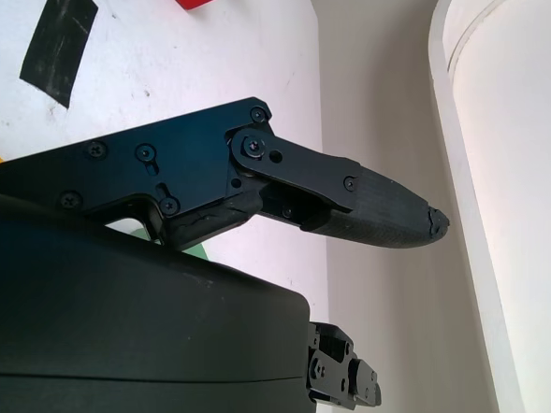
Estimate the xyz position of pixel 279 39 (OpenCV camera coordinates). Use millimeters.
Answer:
(6, -277, 607)

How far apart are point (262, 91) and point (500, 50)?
0.50m

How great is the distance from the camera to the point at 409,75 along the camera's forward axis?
2.545 ft

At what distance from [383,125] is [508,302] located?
1.325 feet

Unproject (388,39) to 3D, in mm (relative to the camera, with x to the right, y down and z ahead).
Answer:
(256, -378, 824)

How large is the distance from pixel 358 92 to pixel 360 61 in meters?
0.09

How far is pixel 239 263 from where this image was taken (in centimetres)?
38.3

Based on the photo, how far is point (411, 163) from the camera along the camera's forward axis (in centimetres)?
72.1

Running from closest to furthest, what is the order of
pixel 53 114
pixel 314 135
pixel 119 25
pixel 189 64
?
1. pixel 53 114
2. pixel 119 25
3. pixel 189 64
4. pixel 314 135

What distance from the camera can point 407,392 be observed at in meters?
0.57

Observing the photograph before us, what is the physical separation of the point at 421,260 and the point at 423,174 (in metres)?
0.18

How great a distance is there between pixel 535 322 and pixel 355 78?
1.930ft

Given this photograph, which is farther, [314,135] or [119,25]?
[314,135]

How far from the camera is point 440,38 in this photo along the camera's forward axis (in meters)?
0.65

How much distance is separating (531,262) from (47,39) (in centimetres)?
67.8

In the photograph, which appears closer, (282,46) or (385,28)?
(282,46)

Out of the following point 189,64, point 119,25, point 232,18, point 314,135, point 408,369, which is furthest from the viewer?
point 314,135

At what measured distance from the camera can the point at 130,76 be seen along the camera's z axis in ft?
0.87

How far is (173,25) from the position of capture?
12.78 inches

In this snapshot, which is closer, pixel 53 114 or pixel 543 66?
pixel 53 114

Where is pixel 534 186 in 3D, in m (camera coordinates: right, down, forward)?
(0.434, -0.034, 0.607)

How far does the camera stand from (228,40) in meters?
0.43

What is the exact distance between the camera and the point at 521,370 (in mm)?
541
